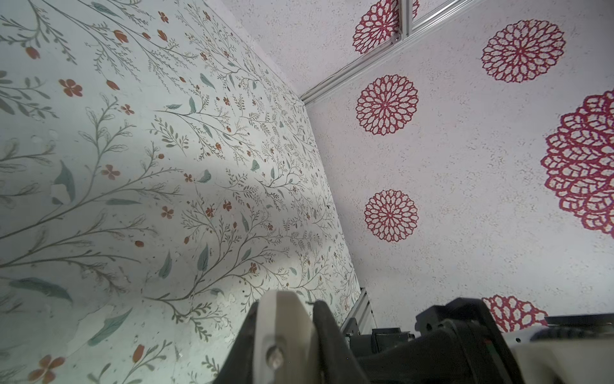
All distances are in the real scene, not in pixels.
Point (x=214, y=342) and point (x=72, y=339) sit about 12.6cm from each other.
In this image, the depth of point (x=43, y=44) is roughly 19.2cm.
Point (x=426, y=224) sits 69.9cm from the camera.
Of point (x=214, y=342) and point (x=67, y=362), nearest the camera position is point (x=67, y=362).
